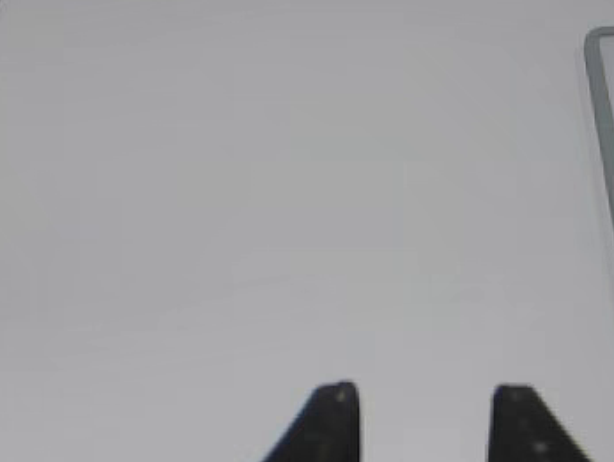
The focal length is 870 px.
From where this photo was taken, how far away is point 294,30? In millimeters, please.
562 millimeters.
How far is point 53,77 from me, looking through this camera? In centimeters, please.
57.6 centimeters.
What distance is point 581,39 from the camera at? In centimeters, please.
50.5 centimeters.
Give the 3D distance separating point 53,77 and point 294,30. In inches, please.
6.1 inches.
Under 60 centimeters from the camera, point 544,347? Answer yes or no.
Yes.
